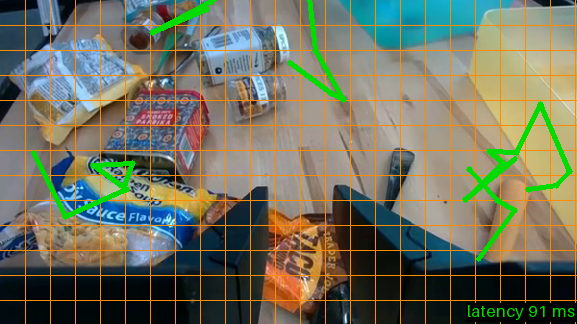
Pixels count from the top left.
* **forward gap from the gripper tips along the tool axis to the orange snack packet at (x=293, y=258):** 3 inches.
